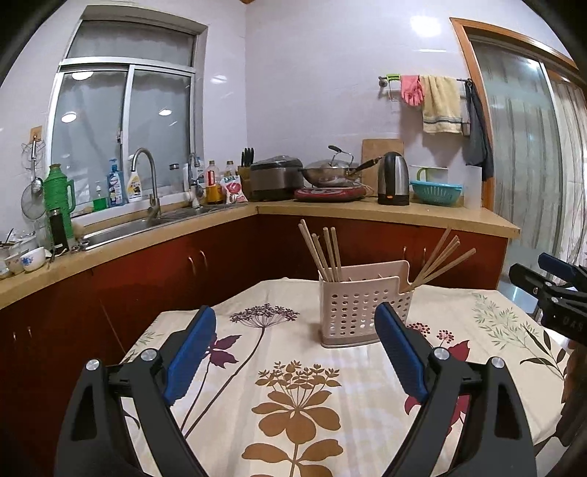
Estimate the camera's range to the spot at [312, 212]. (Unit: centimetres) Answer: Around 92 centimetres.
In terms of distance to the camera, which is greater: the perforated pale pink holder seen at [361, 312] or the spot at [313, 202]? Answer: The spot at [313, 202].
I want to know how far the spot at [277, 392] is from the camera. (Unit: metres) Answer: Around 0.31 metres.
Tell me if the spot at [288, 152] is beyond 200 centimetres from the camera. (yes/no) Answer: No.
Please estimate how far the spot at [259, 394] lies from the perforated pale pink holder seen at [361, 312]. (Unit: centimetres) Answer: Around 23 centimetres.
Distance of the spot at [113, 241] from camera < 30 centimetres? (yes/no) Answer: No.
